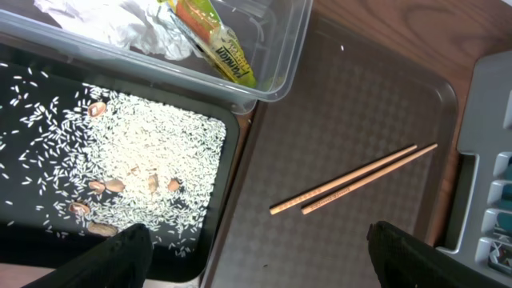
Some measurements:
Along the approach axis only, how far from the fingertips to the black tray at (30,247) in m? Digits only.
0.114

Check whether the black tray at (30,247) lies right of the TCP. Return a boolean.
false

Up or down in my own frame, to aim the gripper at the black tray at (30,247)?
down

